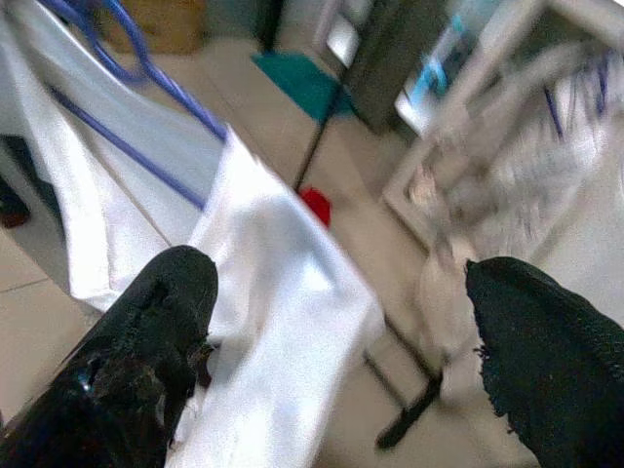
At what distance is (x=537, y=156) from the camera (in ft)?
1.708

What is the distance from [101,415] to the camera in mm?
57

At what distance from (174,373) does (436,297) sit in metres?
0.719

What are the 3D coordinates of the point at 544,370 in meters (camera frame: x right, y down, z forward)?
(0.043, 0.026, 0.071)

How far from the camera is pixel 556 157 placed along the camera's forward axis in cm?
50.3

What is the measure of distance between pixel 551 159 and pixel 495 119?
0.596 feet

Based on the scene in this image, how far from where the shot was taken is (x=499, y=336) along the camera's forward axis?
0.082 metres

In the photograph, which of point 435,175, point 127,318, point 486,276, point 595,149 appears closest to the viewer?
point 127,318

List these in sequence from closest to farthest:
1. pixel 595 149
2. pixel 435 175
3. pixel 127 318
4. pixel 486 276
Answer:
pixel 127 318, pixel 486 276, pixel 595 149, pixel 435 175

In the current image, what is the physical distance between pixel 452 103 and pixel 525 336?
1.095 meters

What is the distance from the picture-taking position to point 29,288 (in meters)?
0.873

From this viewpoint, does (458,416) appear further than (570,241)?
Yes

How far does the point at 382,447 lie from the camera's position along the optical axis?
2.825 feet

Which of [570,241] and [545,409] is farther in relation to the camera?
[570,241]

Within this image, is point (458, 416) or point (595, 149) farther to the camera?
point (458, 416)

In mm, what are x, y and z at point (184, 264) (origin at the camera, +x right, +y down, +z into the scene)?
(-29, 8, 90)

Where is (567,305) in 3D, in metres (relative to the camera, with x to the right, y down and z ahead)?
(0.050, 0.014, 0.074)

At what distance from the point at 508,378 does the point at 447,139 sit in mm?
801

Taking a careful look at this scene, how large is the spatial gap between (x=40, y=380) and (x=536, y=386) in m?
0.954

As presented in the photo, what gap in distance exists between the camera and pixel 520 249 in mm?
564

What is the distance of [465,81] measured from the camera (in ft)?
3.312

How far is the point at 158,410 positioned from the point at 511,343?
2.70 inches

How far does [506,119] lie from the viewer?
665 millimetres
